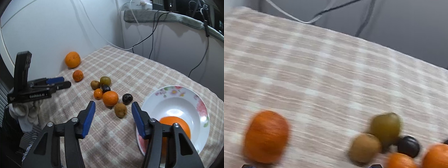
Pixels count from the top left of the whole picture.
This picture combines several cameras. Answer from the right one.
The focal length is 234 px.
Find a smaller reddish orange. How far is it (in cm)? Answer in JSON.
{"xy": [266, 137], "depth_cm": 15.5}
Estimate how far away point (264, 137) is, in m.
0.155
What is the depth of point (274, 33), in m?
0.311
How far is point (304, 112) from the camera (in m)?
0.219
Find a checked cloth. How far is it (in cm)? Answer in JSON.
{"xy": [316, 69], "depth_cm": 27.0}
